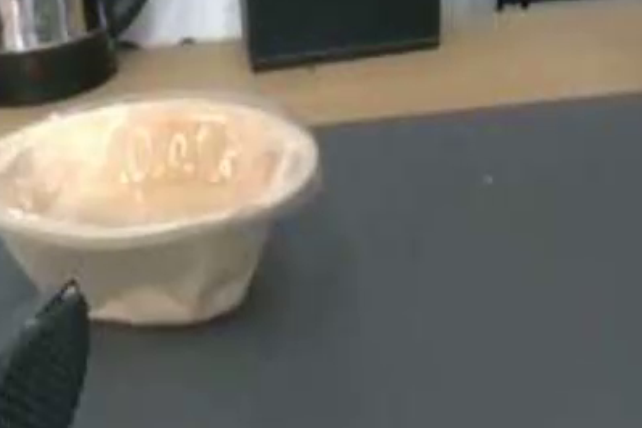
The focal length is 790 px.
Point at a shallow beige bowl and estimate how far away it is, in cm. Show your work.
Position in the image: (147, 197)
Endpoints: (135, 97), (135, 322)
Size in pixels = 322 - 97 = 225 px
Real size ≈ 12.8 cm
Depth = focal length · real size / size in pixels = 790 · 12.8 / 225 = 44.9 cm
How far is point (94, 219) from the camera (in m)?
0.46
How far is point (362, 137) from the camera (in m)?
0.63
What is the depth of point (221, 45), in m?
0.87
